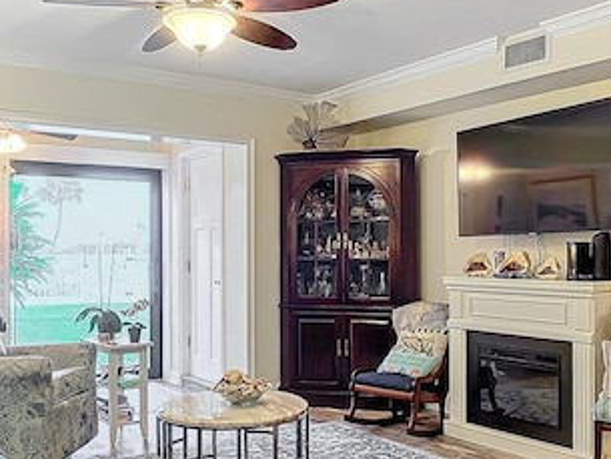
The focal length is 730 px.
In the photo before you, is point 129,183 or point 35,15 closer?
point 35,15

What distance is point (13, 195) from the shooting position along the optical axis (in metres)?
6.64

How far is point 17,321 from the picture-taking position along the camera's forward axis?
6.62 m

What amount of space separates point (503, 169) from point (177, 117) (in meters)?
2.41

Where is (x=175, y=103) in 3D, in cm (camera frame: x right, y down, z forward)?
(-97, -94, 548)

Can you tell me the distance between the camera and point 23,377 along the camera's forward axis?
154 inches

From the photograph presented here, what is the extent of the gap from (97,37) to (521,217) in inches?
112

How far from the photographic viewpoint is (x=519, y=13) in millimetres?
4005

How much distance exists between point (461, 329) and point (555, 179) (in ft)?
3.86

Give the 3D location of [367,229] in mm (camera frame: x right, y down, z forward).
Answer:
(500, 3, 5837)

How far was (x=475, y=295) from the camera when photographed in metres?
4.76

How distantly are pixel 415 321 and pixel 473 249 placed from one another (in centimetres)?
67

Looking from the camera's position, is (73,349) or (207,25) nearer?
(207,25)

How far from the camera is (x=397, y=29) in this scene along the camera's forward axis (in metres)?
4.29

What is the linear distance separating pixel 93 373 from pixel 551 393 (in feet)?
9.07

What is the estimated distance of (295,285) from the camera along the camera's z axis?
594cm

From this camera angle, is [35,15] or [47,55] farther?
[47,55]

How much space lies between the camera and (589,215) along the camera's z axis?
13.7 ft

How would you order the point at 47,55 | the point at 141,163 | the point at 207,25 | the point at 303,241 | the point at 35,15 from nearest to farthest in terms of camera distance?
the point at 207,25 < the point at 35,15 < the point at 47,55 < the point at 303,241 < the point at 141,163

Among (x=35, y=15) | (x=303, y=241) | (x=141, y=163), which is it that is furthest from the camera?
(x=141, y=163)

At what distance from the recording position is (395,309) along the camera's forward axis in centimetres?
553

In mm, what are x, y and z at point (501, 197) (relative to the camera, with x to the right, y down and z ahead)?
(1284, -207, 4741)

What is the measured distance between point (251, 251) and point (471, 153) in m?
1.97
